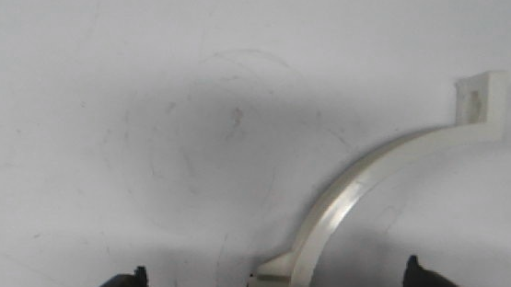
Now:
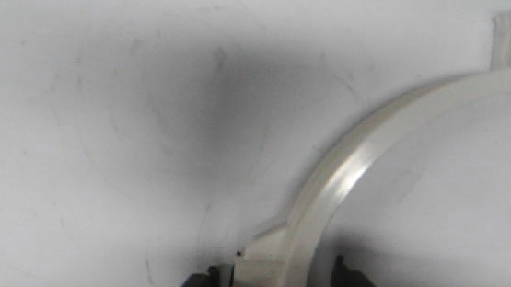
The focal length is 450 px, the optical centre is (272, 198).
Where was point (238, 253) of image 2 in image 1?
[251, 275]
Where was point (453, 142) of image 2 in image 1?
[427, 182]
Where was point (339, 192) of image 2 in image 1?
[332, 223]
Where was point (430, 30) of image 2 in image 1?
[405, 94]
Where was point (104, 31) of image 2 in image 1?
[146, 97]
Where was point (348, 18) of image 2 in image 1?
[339, 85]
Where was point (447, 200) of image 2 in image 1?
[425, 230]
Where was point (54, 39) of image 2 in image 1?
[107, 103]
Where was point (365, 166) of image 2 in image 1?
[352, 201]
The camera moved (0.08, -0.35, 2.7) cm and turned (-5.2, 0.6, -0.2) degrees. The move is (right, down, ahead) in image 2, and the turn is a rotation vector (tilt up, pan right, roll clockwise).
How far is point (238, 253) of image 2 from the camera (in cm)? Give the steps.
In image 1: (251, 275)
Lens distortion: small
Corrected for the turn = (251, 275) rotated by (5.2, -0.6, 0.2) degrees = (246, 233)
Parallax in y = 233 − 253 = -20 px
Pixels from centre = 233 − 198 = 35 px
Depth = (focal length × move down − pixels from centre × move ahead) ÷ parallax = (450 × (-0.35) − 35 × 2.7) ÷ (-20) = (-157.5 − 94.5) ÷ (-20) = -252 ÷ (-20) = 12.6 cm
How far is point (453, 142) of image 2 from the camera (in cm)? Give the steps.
In image 1: (427, 182)
Lens distortion: small
Corrected for the turn = (427, 182) rotated by (5.2, -0.6, 0.2) degrees = (423, 142)
Parallax in x = 423 − 453 = -30 px
Pixels from centre = 423 − 272 = 151 px
Depth = (focal length × move right − pixels from centre × move ahead) ÷ parallax = (450 × 0.08 − 151 × 2.7) ÷ (-30) = (36 − 407.7) ÷ (-30) = -371.7 ÷ (-30) = 12.4 cm
